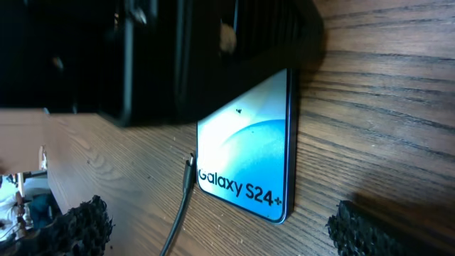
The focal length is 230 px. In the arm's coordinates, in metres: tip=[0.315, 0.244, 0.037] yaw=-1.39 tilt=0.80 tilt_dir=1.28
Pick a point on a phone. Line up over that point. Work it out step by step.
Phone: at (247, 134)
Spot straight below the gripper: (275, 187)
Gap right in the image ~ -0.019 m
Gap up in the image ~ 0.027 m
Image right, in the arm's axes = (cos(yaw), sin(yaw)) = (cos(-1.39), sin(-1.39)) = (0.180, -0.984)
Image up, in the arm's axes = (-sin(yaw), cos(yaw)) = (0.984, 0.180)
Move = gap right * image right + gap up * image up = -0.019 * (0.180, -0.984) + 0.027 * (0.984, 0.180) = (0.023, 0.024) m
Target = tip + move = (0.315, 0.244) + (0.023, 0.024) = (0.338, 0.268) m
Distance to move = sqrt(0.023**2 + 0.024**2) = 0.033 m
Lined up before the move (within 0.02 m)? 0.033 >= 0.02, so no
